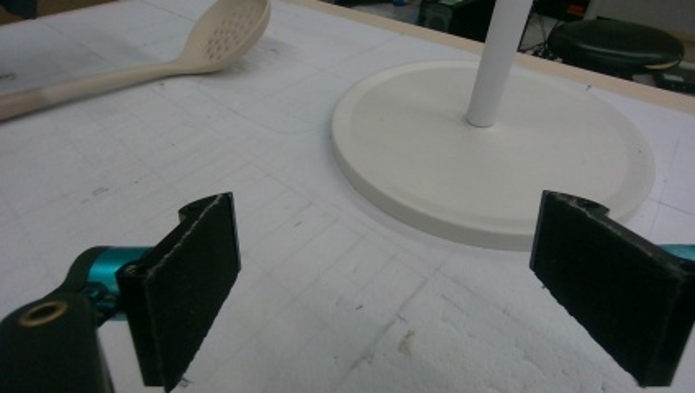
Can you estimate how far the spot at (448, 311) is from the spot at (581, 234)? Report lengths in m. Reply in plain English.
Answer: I get 0.085 metres.
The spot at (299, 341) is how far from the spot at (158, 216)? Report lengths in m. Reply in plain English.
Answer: My estimate is 0.112 metres.
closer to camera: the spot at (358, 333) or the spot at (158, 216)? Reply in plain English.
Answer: That would be the spot at (358, 333).
